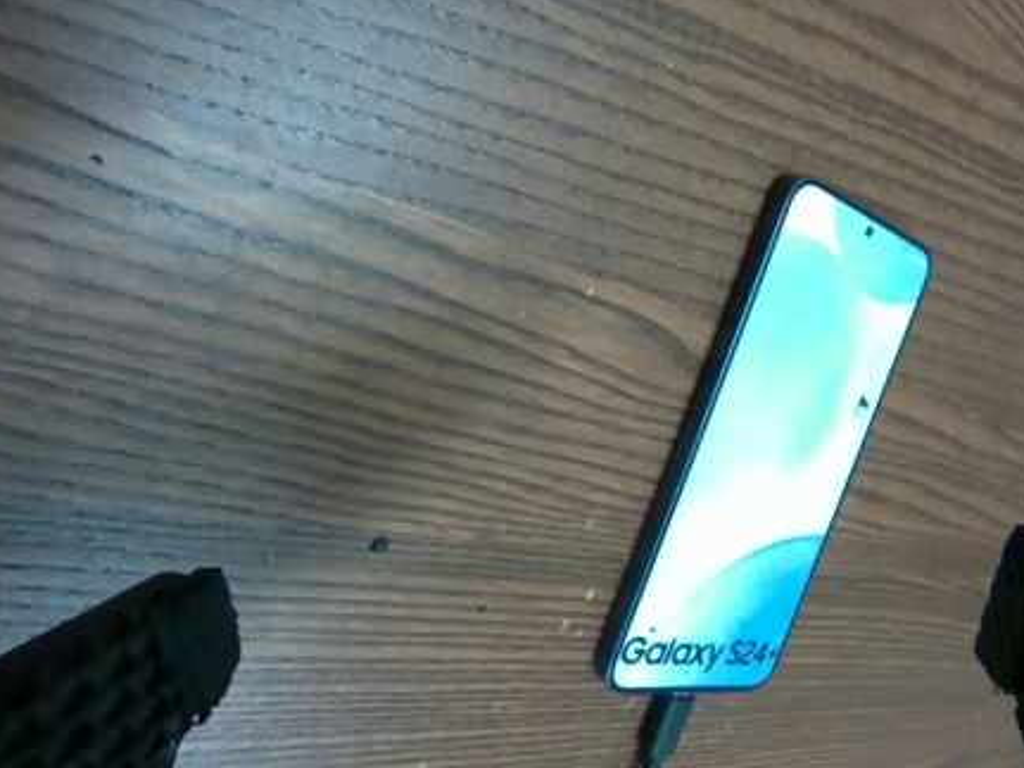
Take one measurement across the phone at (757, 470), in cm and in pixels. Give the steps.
True size ≈ 15.6 cm
Endpoints: (673, 690), (859, 208)
Size in pixels = √((859 − 673)² + (690 − 208)²) = 517 px
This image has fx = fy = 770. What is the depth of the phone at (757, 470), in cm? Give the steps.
Depth = focal length × true size ÷ size in pixels = 770 × 15.6 ÷ 517 = 23.2 cm
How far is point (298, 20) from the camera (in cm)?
14.1
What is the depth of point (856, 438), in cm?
25.4
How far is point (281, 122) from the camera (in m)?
0.144
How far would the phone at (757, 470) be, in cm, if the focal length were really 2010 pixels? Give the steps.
Depth = focal length × true size ÷ size in pixels = 2010 × 15.6 ÷ 517 = 60.6 cm
